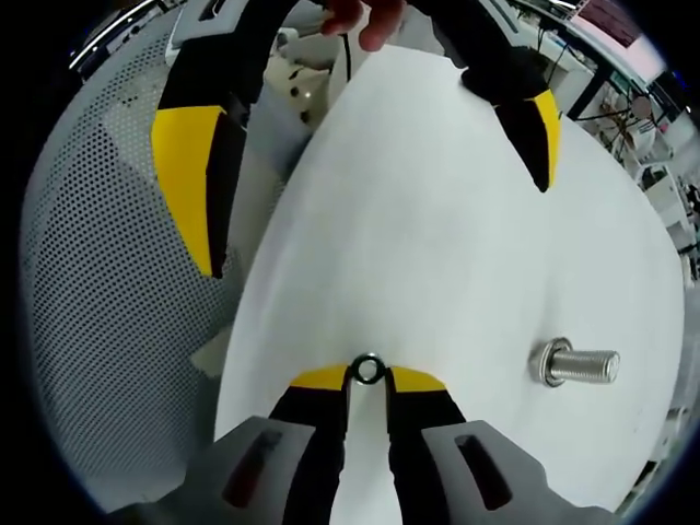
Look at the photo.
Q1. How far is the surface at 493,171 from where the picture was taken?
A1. 0.159m

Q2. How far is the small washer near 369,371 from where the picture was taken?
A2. 0.124m

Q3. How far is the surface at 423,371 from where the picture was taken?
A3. 0.123m

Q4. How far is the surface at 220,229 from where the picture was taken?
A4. 0.057m

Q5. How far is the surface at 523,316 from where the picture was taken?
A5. 0.130m

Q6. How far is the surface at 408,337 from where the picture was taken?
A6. 0.129m

